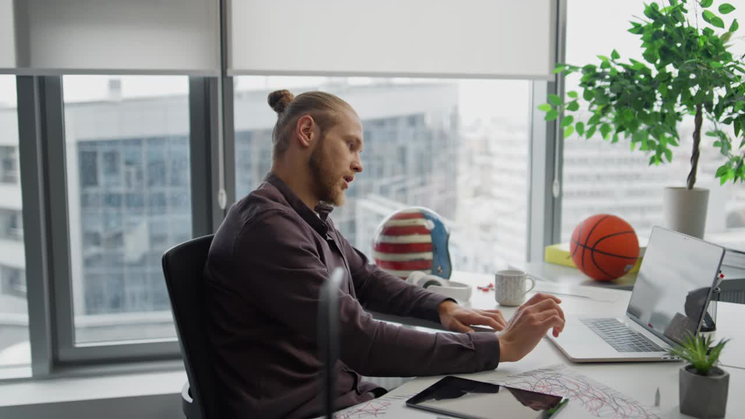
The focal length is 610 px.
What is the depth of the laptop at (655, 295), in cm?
133.5
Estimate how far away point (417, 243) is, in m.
1.92
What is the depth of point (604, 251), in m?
2.06
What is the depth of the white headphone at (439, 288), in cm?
180.0
